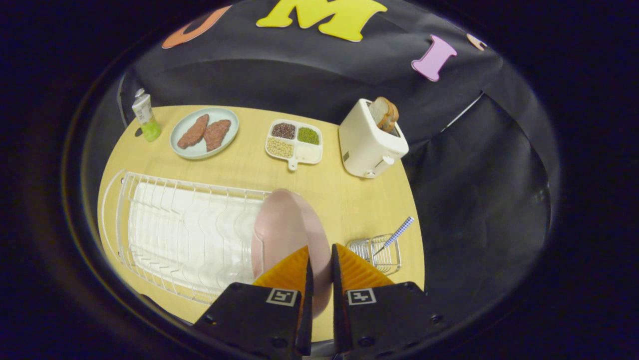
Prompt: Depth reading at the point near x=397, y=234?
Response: 28.0 cm.

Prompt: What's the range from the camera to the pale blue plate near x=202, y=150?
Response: 33.4 cm.

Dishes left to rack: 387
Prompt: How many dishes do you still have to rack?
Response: 387 dishes

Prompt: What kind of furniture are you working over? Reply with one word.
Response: Table

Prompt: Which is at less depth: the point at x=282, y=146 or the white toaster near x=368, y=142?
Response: The white toaster near x=368, y=142.

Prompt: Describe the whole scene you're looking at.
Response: I'm looking down through a round, wide-angle view at kitchen-style items, with my gripper's orange-and-black fingers at a pink dish near a white wire rack. Further back are a plate of brownish-red pieces, a divided dish of small grain-like bits, and a toaster with bread in it. Behind everything is a dark covering with large colourful letters on it.

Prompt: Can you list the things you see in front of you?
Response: I see a toaster with bread, a plate of meat-like pieces, a divided dish, a small bottle, a wire rack, a pink dish, and a small wire basket with a blue-and-white handle in it.

